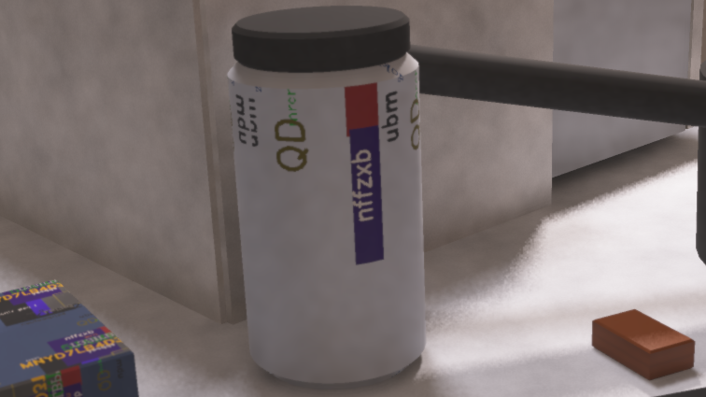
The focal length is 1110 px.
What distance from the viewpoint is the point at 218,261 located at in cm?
51.2

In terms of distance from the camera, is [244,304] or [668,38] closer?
[244,304]

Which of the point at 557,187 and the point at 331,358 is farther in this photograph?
the point at 557,187

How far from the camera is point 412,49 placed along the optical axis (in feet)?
1.665

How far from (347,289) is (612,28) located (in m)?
0.339

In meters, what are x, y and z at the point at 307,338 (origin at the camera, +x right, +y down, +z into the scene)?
(-0.018, 0.056, 0.442)

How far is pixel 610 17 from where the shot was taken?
2.273ft

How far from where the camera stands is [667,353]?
0.449 m

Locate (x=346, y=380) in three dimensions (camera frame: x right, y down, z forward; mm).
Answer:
(-2, 73, 447)

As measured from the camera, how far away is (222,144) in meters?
0.495

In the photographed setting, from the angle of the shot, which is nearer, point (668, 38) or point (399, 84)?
point (399, 84)

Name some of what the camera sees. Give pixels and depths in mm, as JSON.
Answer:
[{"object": "jar", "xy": [329, 192], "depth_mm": 422}, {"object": "block", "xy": [642, 344], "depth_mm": 452}]

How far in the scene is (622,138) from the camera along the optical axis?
0.728 metres

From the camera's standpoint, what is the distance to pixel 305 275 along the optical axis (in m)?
0.434

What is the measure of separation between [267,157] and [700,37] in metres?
0.442

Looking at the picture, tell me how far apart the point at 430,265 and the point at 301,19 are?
7.33 inches

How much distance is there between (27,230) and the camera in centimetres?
66.4

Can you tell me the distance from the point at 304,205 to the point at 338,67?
5.4cm
